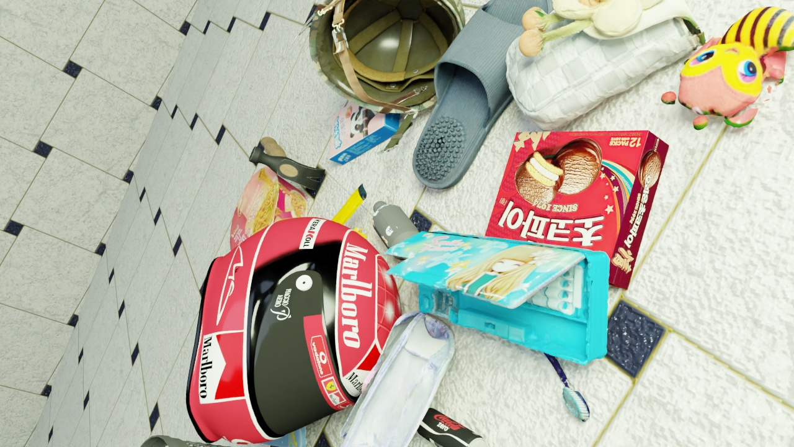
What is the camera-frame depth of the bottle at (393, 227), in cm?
75.5
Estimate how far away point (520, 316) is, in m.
0.478
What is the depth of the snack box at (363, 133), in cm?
91.4
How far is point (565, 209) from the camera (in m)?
0.532
